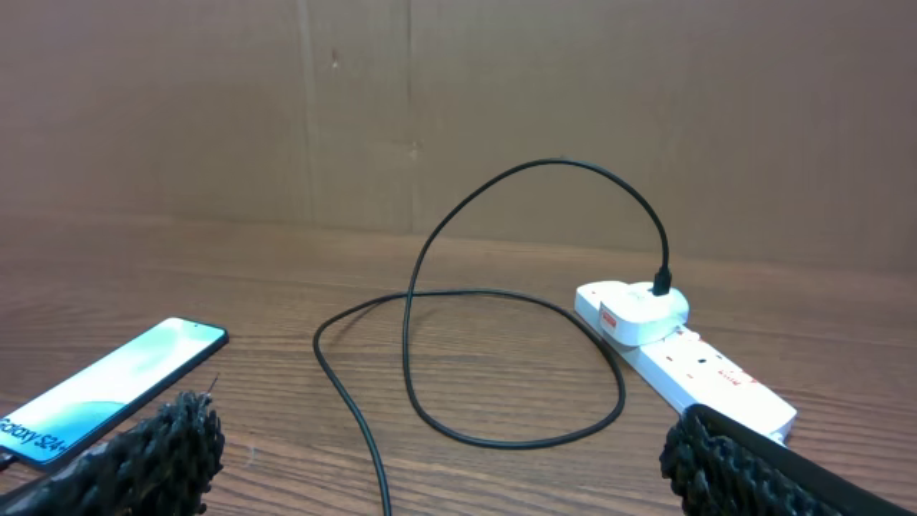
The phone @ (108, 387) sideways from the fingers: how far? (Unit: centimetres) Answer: Left by 27.1 cm.
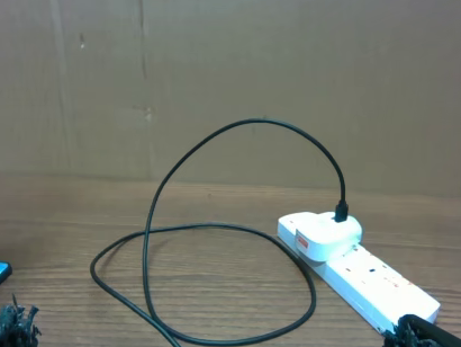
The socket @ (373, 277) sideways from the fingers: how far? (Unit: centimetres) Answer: Right by 15.3 cm.
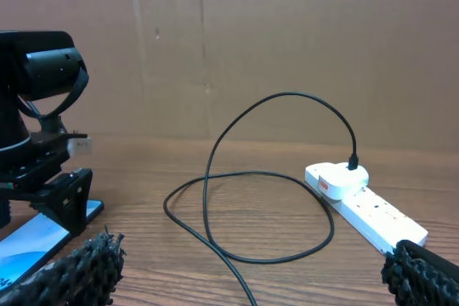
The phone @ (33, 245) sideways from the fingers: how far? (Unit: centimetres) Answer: Left by 27.4 cm.
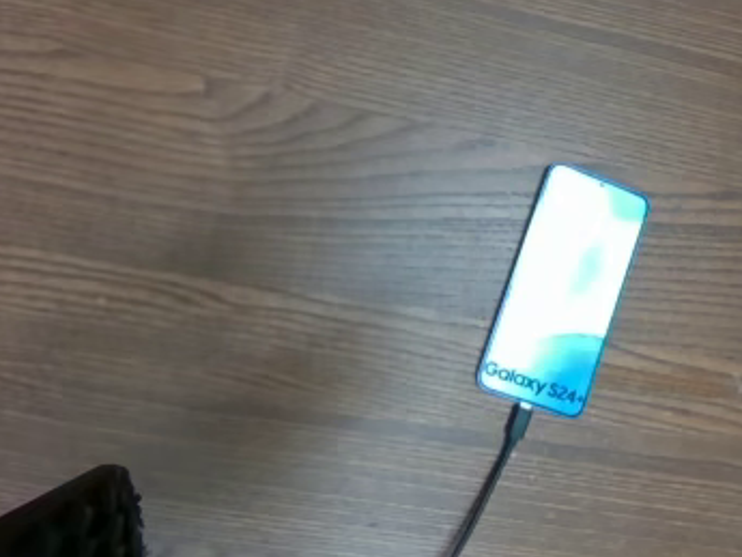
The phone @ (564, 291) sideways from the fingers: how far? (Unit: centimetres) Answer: Right by 5.8 cm.
